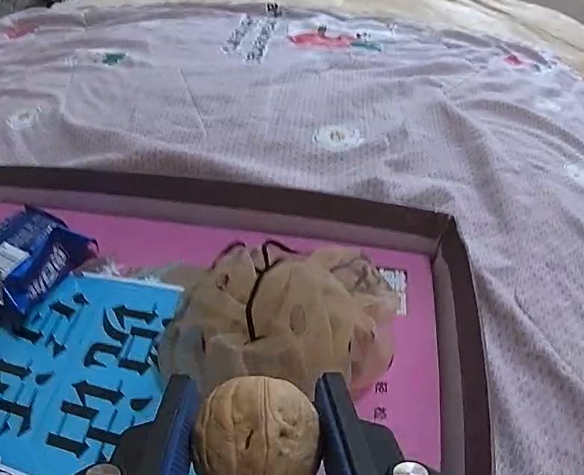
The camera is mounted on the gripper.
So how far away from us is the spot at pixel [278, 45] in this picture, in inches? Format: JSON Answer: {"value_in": 19.3}
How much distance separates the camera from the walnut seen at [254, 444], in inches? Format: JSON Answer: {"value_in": 3.7}
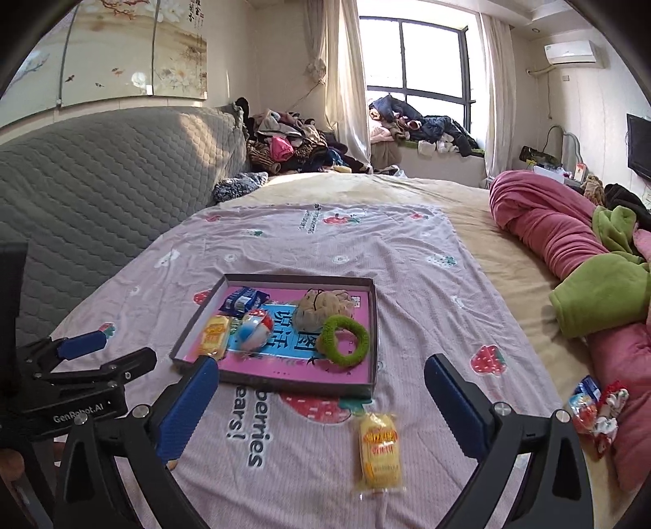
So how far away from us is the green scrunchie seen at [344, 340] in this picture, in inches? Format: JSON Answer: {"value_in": 14.7}
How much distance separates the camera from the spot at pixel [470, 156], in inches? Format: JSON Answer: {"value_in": 85.8}
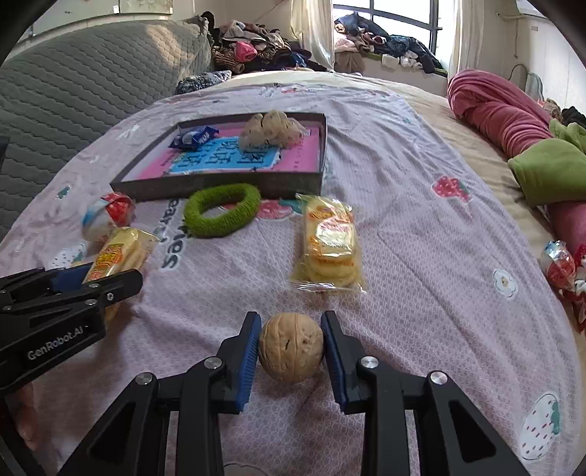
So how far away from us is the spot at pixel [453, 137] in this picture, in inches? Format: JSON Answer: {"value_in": 17.7}
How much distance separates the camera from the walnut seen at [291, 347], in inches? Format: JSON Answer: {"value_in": 3.6}
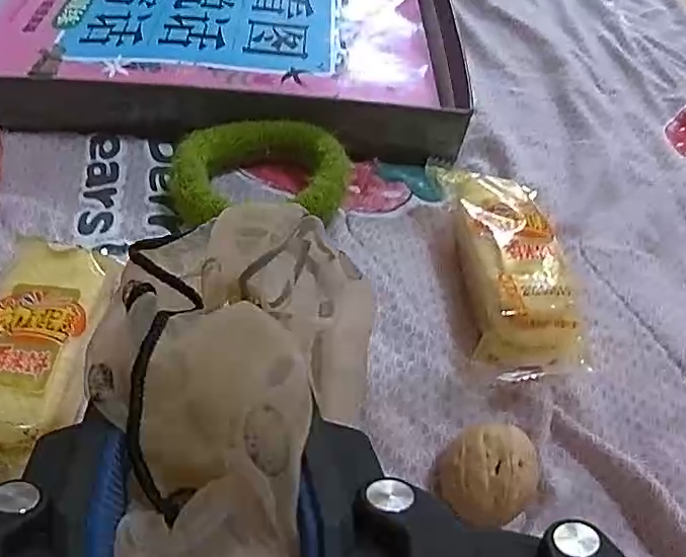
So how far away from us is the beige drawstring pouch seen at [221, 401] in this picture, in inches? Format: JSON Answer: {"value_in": 3.7}
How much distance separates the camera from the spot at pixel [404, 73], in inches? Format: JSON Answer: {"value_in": 13.3}
